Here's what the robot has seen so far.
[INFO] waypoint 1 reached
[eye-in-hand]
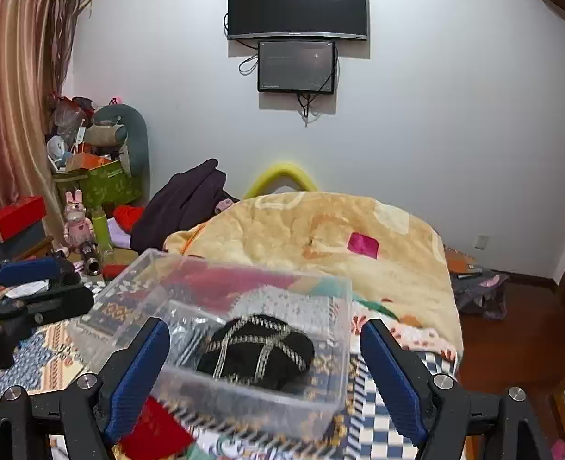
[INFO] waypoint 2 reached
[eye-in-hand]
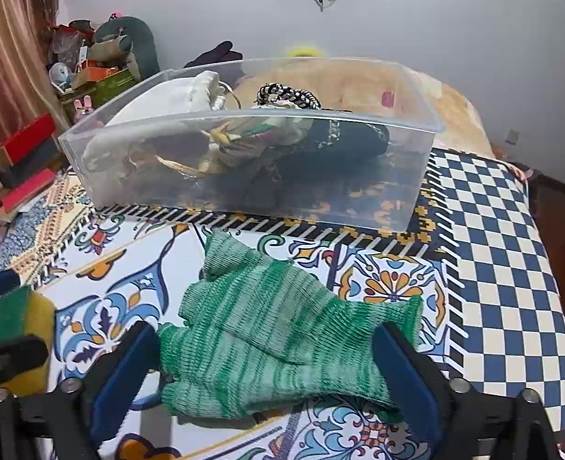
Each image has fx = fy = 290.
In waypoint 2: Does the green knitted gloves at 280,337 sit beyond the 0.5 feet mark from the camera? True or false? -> false
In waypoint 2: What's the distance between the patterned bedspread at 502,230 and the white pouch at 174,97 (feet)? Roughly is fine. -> ~1 foot
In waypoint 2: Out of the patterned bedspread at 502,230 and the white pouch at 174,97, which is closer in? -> The patterned bedspread is nearer.
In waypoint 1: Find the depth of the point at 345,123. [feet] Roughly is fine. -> I'd say 5 feet.
